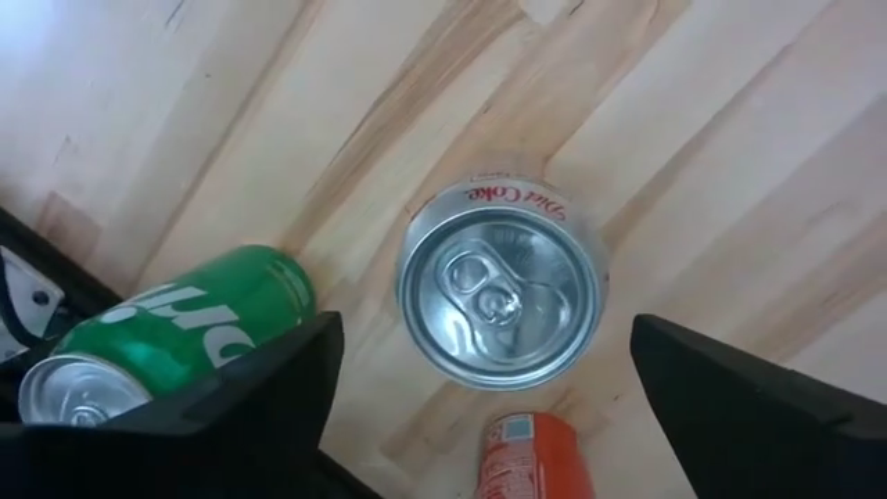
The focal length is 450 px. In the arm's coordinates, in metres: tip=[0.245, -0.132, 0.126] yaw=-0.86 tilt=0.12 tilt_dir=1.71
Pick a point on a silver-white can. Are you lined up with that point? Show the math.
Silver-white can: pixel (503, 277)
Going straight down, the gripper lands at: (489, 310)
Gap right in the picture ≈ 0.004 m
Gap up in the picture ≈ 0.009 m
Picture right, in the arm's axes = (cos(yaw), sin(yaw)) = (cos(-0.86), sin(-0.86)) = (0.652, -0.758)
Picture up, in the arm's axes = (-sin(yaw), cos(yaw)) = (0.758, 0.652)
Move = gap right * picture right + gap up * picture up = 0.004 * (0.652, -0.758) + 0.009 * (0.758, 0.652) = (0.009, 0.003) m
New position = tip + move = (0.245, -0.132) + (0.009, 0.003) = (0.254, -0.129) m
Distance to move = sqrt(0.009^2 + 0.003^2) = 0.009 m
Lined up (within 0.02 m)? 0.009 < 0.02, so yes
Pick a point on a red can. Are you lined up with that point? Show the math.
Red can: pixel (531, 458)
Going straight down, the gripper lands at: (489, 310)
Gap right in the picture ≈ 0.023 m
Gap up in the picture ≈ -0.119 m
Picture right, in the arm's axes = (cos(yaw), sin(yaw)) = (cos(-0.86), sin(-0.86)) = (0.652, -0.758)
Picture up, in the arm's axes = (-sin(yaw), cos(yaw)) = (0.758, 0.652)
Move = gap right * picture right + gap up * picture up = 0.023 * (0.652, -0.758) + (-0.119) * (0.758, 0.652) = (-0.075, -0.095) m
New position = tip + move = (0.245, -0.132) + (-0.075, -0.095) = (0.170, -0.227) m
Distance to move = sqrt((-0.075)^2 + (-0.095)^2) = 0.121 m
Lined up (within 0.02 m)? 0.121 >= 0.02, so no
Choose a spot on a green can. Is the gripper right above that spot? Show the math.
Green can: pixel (183, 327)
Going straight down, the gripper lands at: (489, 310)
Gap right in the picture ≈ -0.117 m
Gap up in the picture ≈ -0.025 m
Picture right, in the arm's axes = (cos(yaw), sin(yaw)) = (cos(-0.86), sin(-0.86)) = (0.652, -0.758)
Picture up, in the arm's axes = (-sin(yaw), cos(yaw)) = (0.758, 0.652)
Move = gap right * picture right + gap up * picture up = -0.117 * (0.652, -0.758) + (-0.025) * (0.758, 0.652) = (-0.095, 0.072) m
New position = tip + move = (0.245, -0.132) + (-0.095, 0.072) = (0.150, -0.060) m
Distance to move = sqrt((-0.095)^2 + 0.072^2) = 0.119 m
Lined up (within 0.02 m)? 0.119 >= 0.02, so no
